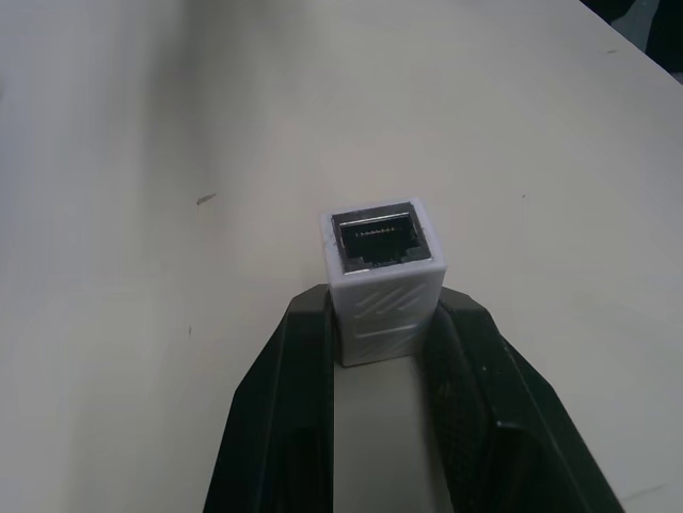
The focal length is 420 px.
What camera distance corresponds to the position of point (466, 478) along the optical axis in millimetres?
67

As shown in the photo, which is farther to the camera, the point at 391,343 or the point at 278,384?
the point at 391,343

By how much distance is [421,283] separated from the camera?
0.077m

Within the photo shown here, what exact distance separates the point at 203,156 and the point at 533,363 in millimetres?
121

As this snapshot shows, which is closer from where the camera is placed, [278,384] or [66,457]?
[278,384]

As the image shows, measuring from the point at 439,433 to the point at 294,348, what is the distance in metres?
0.033

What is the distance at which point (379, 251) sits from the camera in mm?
79

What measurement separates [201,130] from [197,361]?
9.3 centimetres

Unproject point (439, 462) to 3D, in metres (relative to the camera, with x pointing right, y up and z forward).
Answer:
(0.020, -0.041, 0.084)

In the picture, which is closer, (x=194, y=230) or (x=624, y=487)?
(x=624, y=487)

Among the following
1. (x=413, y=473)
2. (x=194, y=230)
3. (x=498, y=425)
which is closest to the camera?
(x=498, y=425)

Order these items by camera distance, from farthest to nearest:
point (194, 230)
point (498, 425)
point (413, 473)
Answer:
point (194, 230), point (413, 473), point (498, 425)

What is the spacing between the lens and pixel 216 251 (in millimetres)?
120

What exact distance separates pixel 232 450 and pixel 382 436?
40 millimetres

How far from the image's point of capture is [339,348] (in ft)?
0.301

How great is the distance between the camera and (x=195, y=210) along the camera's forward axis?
13.1 centimetres

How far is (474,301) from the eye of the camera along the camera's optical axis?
0.271 ft

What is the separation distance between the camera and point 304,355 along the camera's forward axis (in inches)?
2.71

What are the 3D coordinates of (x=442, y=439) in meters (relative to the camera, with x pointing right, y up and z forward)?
(0.019, -0.033, 0.077)

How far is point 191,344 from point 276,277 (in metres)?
0.027

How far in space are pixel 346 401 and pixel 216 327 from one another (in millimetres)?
37

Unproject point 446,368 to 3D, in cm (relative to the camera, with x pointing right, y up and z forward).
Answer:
(1.9, -2.0, 7.7)

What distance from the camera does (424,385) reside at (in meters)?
0.092
